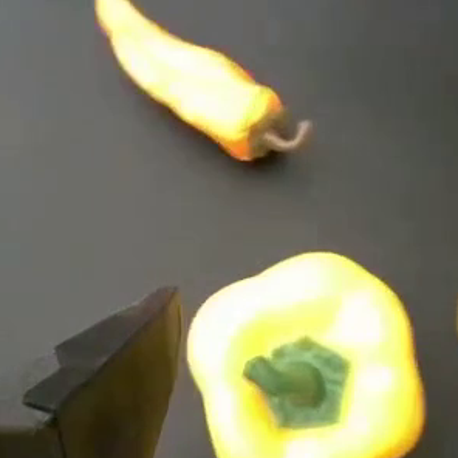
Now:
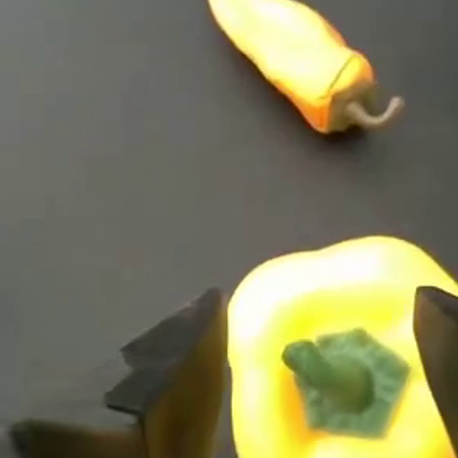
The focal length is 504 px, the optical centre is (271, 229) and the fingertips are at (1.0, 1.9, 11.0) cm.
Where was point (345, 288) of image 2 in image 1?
[287, 304]
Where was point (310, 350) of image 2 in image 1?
[264, 364]
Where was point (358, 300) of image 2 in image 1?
[299, 313]
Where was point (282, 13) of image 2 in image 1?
[190, 59]
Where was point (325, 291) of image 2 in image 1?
[271, 310]
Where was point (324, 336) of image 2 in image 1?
[275, 349]
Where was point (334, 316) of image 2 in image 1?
[281, 330]
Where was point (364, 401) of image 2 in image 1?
[318, 396]
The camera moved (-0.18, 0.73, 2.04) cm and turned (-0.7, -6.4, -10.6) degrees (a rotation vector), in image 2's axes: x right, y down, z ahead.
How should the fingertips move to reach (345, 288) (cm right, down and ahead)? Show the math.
Match in image 1: (287, 304)
Lens distortion: small
Corrected for the turn = (287, 304) rotated by (0.7, 6.4, 10.6) degrees = (330, 305)
Shift in y = 305 - 288 = 17 px
Pixels from centre = 305 - 229 = 76 px
Depth = (focal length * move down - pixels from centre * move ahead) / shift = (504 * 0.73 - 76 * 2.04) / 17 = (367.92 - 155.04) / 17 = 212.88 / 17 = 12.5 cm
Right of the camera = (x - centre x) * depth / focal length = (345 - 271) * 12.5 / 504 = 1.8 cm
Down from the camera = (y - centre y) * depth / focal length = (288 - 229) * 12.5 / 504 = 1.5 cm
From the fingertips = (right, down, depth) - fingertips = (1.8, 1.5, 12.5) - (1.0, 1.9, 11.0) = (0.8, -0.4, 1.5) cm
Between the fingers? no
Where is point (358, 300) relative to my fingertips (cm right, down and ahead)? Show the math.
Match in image 1: (299, 313)
Lens distortion: small
Corrected for the turn = (299, 313) rotated by (0.7, 6.4, 10.6) degrees = (340, 317)
Shift in x = 340 - 358 = -18 px
Pixels from centre = 340 - 271 = 69 px
Depth = (focal length * move right - pixels from centre * move ahead) / shift = (504 * (-0.18) - 69 * 2.04) / (-18) = (-90.72 - 140.76) / (-18) = -231.48 / (-18) = 12.9 cm
Right of the camera = (x - centre x) * depth / focal length = (358 - 271) * 12.9 / 504 = 2.2 cm
Down from the camera = (y - centre y) * depth / focal length = (300 - 229) * 12.9 / 504 = 1.8 cm
From the fingertips = (right, down, depth) - fingertips = (2.2, 1.8, 12.9) - (1.0, 1.9, 11.0) = (1.2, -0.1, 1.9) cm
Between the fingers? no
